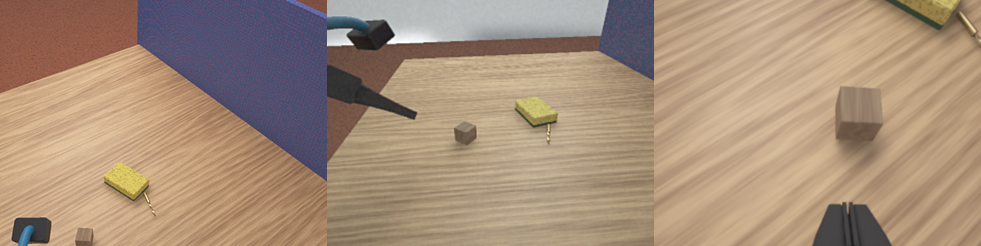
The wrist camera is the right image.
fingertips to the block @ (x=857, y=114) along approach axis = 10.7 cm
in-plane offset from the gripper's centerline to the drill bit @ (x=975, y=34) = Right 14.9 cm, up 5.9 cm
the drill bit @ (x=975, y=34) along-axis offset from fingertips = 22.1 cm
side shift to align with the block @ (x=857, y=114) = Right 1.6 cm
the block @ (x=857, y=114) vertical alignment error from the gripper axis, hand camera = Up 0.9 cm
